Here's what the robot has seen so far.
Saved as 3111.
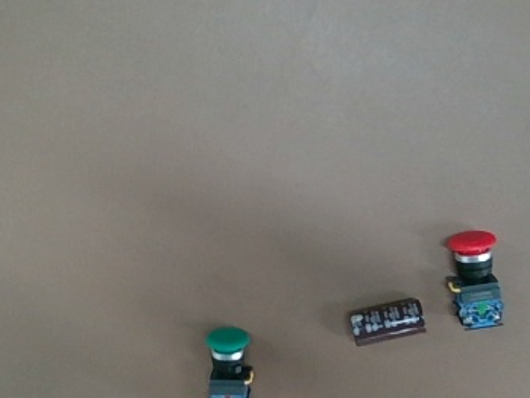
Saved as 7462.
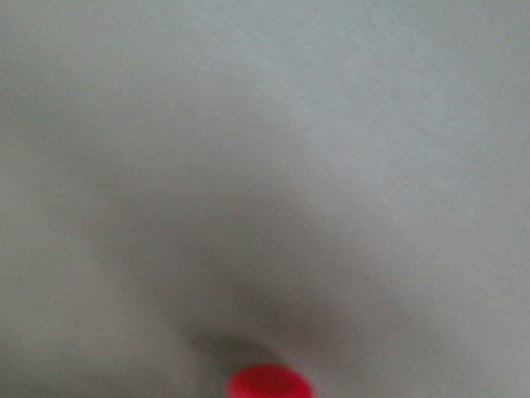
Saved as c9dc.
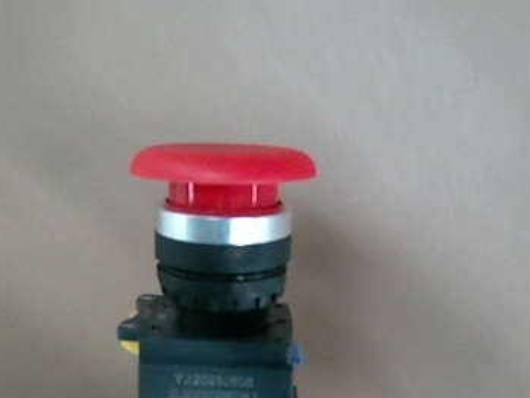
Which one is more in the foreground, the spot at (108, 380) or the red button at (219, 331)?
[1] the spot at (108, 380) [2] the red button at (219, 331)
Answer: 2
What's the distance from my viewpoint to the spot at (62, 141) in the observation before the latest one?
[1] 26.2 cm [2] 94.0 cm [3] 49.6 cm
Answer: 1
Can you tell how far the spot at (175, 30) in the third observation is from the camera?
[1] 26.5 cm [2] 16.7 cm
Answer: 1
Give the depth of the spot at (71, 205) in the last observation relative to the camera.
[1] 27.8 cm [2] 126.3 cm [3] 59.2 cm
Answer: 1
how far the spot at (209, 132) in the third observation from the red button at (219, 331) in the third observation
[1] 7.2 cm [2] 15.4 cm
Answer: 2
